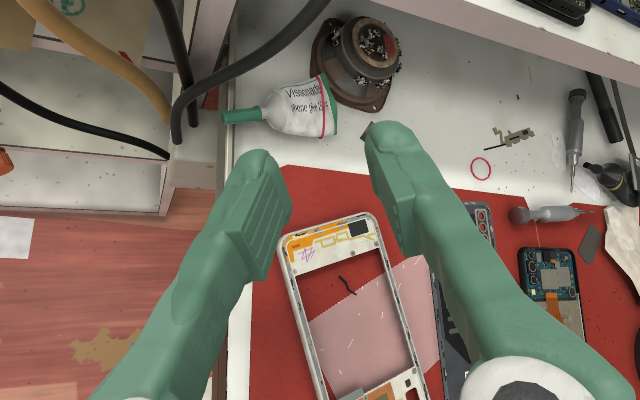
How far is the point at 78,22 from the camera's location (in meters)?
0.280

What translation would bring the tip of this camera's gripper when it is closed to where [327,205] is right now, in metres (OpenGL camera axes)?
(0.003, -0.013, -0.120)

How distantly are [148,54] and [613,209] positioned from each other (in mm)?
463

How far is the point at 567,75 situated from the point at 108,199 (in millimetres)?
783

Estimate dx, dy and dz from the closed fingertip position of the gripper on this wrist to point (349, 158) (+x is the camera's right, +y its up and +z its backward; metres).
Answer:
(0.019, 0.020, -0.137)

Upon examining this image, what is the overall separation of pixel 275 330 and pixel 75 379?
70.3cm

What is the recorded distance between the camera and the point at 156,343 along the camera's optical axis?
0.079 meters

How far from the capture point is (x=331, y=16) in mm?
289

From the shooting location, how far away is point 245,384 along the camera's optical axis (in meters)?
0.215

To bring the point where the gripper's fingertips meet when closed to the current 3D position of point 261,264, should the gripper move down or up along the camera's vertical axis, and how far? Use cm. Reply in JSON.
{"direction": "down", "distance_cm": 2.9}

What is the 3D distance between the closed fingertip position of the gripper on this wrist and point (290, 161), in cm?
12.0

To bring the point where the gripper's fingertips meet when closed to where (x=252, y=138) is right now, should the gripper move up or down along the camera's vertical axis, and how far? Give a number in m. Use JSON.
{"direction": "up", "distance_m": 0.030}

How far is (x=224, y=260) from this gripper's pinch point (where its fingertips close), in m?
0.051

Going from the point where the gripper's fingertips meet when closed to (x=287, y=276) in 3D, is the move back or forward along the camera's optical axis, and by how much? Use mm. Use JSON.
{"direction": "forward", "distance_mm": 92}

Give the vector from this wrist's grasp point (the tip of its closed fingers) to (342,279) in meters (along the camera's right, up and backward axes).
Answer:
(0.013, -0.062, -0.113)

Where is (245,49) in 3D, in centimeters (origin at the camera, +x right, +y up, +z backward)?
(-5.0, 10.2, -25.3)

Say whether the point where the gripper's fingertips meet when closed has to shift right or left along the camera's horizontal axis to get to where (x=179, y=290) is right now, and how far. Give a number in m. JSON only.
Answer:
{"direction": "left", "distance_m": 0.036}

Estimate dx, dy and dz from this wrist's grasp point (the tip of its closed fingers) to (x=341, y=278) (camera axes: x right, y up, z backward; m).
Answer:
(0.012, -0.062, -0.112)
